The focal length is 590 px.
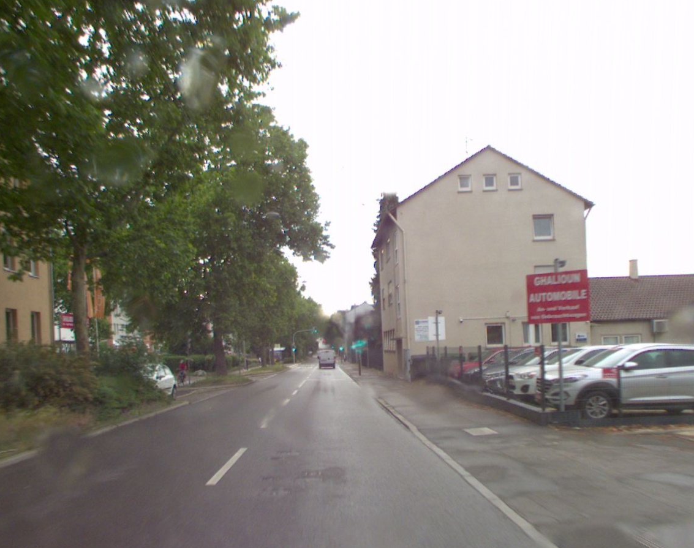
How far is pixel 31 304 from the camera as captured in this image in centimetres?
2320

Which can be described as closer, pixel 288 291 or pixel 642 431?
pixel 642 431

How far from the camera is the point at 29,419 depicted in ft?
34.3

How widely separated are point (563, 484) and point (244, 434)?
23.0 feet

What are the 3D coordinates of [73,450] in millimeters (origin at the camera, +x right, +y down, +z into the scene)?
(-4762, 3026, 9810)

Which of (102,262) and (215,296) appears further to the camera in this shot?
(215,296)

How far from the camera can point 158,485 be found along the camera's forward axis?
23.1ft

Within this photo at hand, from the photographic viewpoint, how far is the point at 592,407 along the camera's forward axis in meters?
12.6

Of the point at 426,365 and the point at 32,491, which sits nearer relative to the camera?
the point at 32,491

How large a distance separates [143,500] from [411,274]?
28.0 meters

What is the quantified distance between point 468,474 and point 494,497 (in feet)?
4.13

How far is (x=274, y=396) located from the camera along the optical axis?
23.7 metres

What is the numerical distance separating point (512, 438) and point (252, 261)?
32.7 meters

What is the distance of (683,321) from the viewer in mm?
35309

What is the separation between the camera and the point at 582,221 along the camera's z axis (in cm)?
3421

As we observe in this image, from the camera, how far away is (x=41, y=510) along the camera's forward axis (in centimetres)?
584

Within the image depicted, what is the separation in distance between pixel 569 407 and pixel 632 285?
29921mm

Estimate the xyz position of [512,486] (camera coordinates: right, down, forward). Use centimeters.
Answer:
(191, 243, 668)

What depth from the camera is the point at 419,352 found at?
108 ft

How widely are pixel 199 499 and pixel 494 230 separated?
29.7 meters

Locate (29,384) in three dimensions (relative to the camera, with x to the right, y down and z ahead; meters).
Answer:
(-6.39, 2.18, 11.47)

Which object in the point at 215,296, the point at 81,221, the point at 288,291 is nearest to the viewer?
the point at 81,221

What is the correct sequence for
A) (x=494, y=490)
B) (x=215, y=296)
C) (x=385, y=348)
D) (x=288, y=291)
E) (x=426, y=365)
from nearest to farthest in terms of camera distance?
1. (x=494, y=490)
2. (x=426, y=365)
3. (x=215, y=296)
4. (x=385, y=348)
5. (x=288, y=291)
